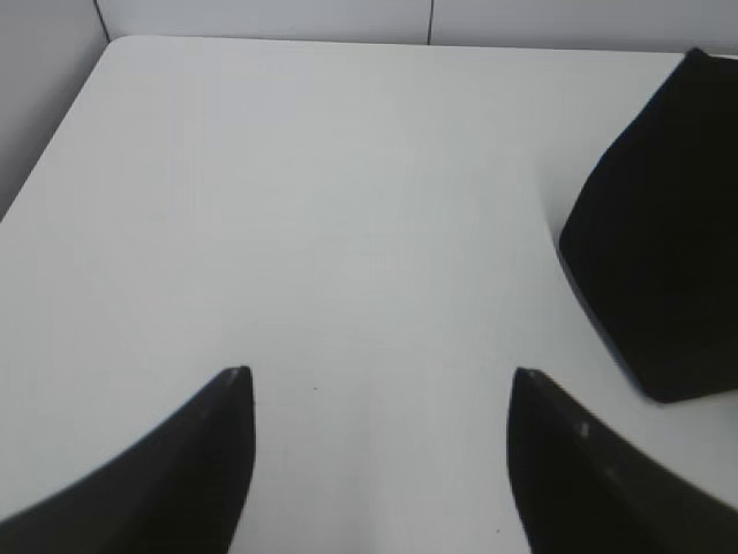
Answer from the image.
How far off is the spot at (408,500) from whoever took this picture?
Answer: That's 32.4 centimetres.
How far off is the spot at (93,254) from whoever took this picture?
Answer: That's 43.8 centimetres.
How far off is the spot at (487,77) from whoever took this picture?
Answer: That's 65.6 centimetres.
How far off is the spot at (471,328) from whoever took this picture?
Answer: That's 40.9 centimetres.
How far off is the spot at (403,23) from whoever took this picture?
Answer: That's 68.8 centimetres.
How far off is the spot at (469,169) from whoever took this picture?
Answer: That's 53.8 centimetres.
